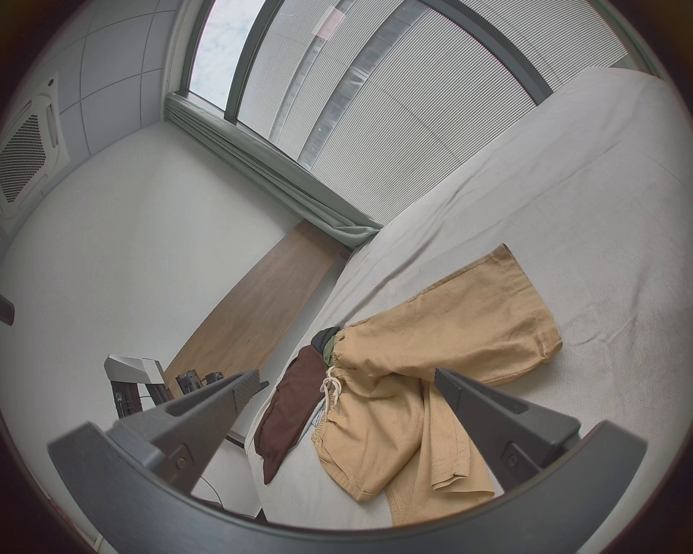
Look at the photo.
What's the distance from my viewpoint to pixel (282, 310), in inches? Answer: 41.4 in
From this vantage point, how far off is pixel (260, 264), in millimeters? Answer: 1110 mm
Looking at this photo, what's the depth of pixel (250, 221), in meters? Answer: 1.203 m
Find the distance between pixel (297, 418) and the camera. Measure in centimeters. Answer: 41.3 cm
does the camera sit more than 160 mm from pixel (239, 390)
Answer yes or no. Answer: No
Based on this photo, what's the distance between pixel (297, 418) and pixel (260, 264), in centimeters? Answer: 92.6 cm
